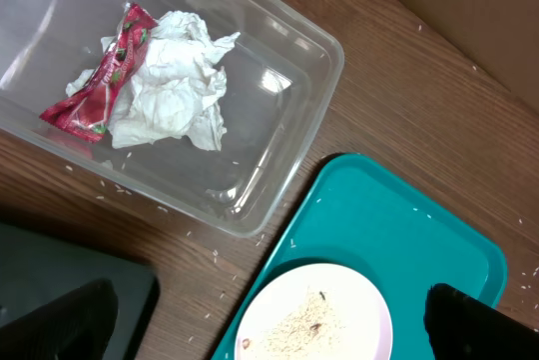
Operator: Tell me whether the red wrapper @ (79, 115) sits left of the fingers.
Robot: yes
Operator: Should the end effector go left or right so it's aligned with the white round plate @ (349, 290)?
Robot: right
